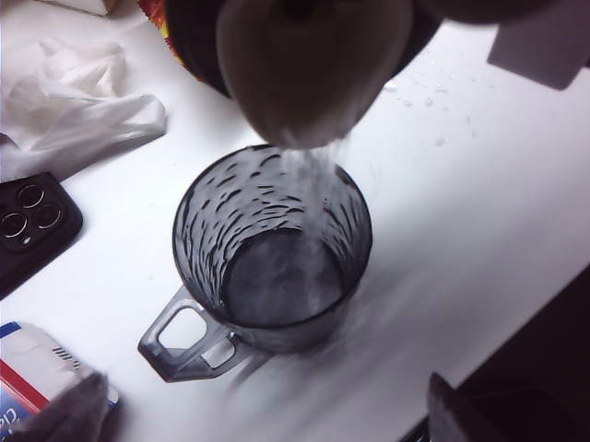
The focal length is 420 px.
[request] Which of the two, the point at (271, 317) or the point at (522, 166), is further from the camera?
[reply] The point at (522, 166).
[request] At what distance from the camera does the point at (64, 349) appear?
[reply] Approximately 237 mm.
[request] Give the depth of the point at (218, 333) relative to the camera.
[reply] Approximately 177 mm.
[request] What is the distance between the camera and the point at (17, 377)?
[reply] Approximately 207 mm.
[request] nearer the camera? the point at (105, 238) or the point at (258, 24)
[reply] The point at (258, 24).
